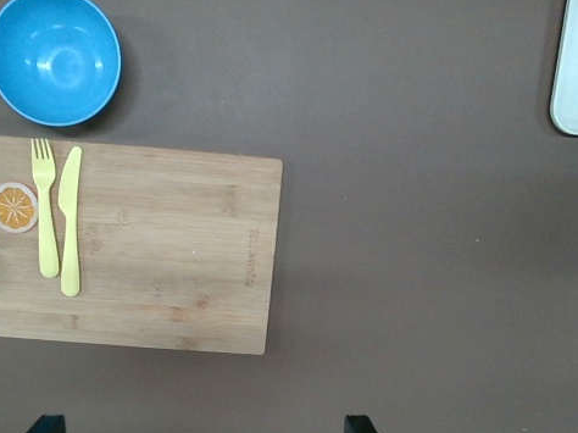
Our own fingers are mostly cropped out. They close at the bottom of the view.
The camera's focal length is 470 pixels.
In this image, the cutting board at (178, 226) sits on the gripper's left.
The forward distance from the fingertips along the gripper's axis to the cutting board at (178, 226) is 392 millimeters.
